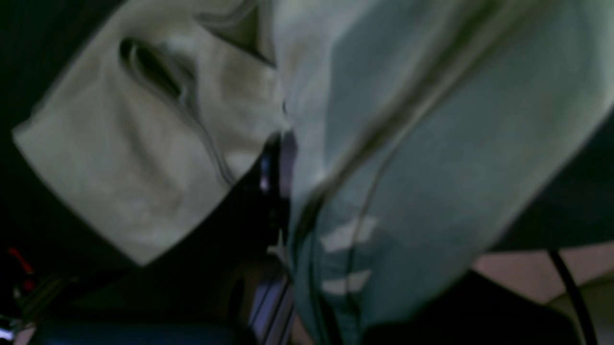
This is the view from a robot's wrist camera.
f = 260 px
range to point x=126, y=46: 6.4 inches
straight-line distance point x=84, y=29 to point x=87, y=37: 0.2 inches
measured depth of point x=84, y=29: 6.9 inches
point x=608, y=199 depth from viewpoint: 5.8 inches
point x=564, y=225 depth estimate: 6.4 inches
